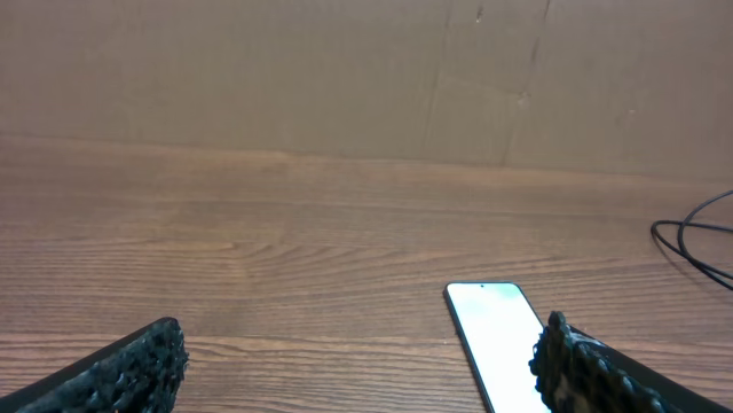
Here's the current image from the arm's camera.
Question: Does the TCP fall short of the phone at (499, 327) after 41 cm along its heading? (yes/no)
Answer: no

Question: Please say if the phone at (499, 327) is on the left or right of the tool.
Answer: Right, I think.

